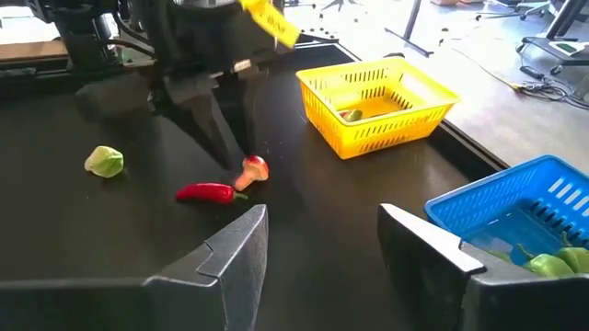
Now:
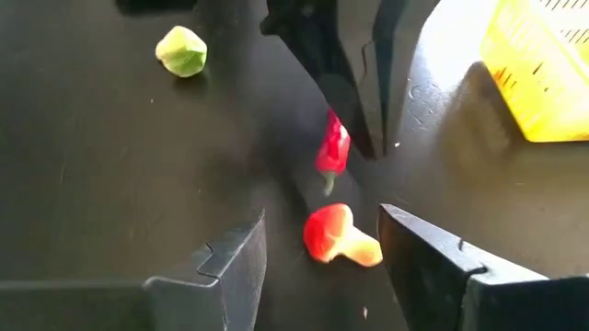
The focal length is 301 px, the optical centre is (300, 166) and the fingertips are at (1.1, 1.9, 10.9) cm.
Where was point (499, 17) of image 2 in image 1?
[305, 97]
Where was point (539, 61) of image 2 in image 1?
[325, 115]
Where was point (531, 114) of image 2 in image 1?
[335, 144]
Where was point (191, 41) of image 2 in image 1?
[111, 153]
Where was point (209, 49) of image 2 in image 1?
[124, 156]
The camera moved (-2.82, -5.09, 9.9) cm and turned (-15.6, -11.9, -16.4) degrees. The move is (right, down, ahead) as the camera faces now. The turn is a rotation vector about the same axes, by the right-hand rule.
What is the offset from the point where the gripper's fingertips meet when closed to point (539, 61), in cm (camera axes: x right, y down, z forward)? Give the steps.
Match in image 1: (325, 115)
Lens distortion: small
Without the rotation = (325, 115) rotated by (15.6, 11.9, 16.4) degrees = (423, 41)
Parallax in x = 423 − 539 = -116 px
Pixels from centre = 423 − 300 = 123 px
Depth = (focal length × move right − pixels from centre × move ahead) ÷ parallax = (301 × (-2.82) − 123 × 9.9) ÷ (-116) = (-848.82 − 1217.7) ÷ (-116) = -2066.52 ÷ (-116) = 17.8 cm
Right of the camera ≈ 14.4 cm
Down from the camera ≈ -6.3 cm
Offset = (right, down, depth) − fingertips = (14.4, -6.3, 17.8) − (1.1, 1.9, 10.9) = (13.3, -8.2, 6.9) cm
If I closed now, would that point be between the fingertips? no
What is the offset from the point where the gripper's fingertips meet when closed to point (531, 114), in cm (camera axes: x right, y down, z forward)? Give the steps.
Match in image 1: (335, 144)
Lens distortion: small
Without the rotation = (335, 144) rotated by (15.6, 11.9, 16.4) degrees = (422, 77)
Parallax in x = 422 − 531 = -109 px
Pixels from centre = 422 − 300 = 122 px
Depth = (focal length × move right − pixels from centre × move ahead) ÷ parallax = (301 × (-2.82) − 122 × 9.9) ÷ (-109) = (-848.82 − 1207.8) ÷ (-109) = -2056.62 ÷ (-109) = 18.9 cm
Right of the camera ≈ 14.7 cm
Down from the camera ≈ -3.3 cm
Offset = (right, down, depth) − fingertips = (14.7, -3.3, 18.9) − (1.1, 1.9, 10.9) = (13.6, -5.2, 8.0) cm
If I closed now, would that point be between the fingertips? no
